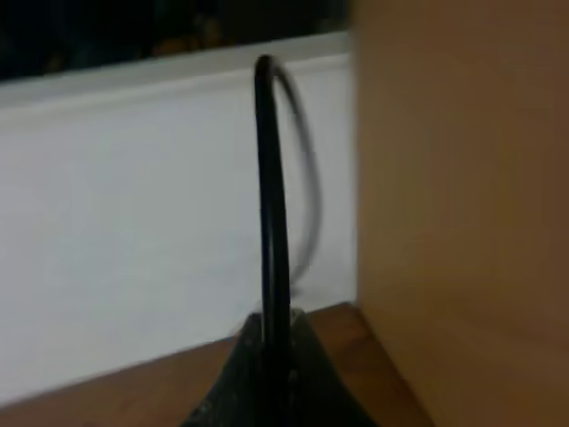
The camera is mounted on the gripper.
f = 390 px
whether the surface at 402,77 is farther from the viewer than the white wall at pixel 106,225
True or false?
false
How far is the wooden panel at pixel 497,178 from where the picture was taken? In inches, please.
roughly 10.2 inches
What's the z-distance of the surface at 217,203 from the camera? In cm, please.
roughly 44.4 centimeters
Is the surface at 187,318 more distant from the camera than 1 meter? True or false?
false
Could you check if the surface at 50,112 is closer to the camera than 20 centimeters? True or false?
false
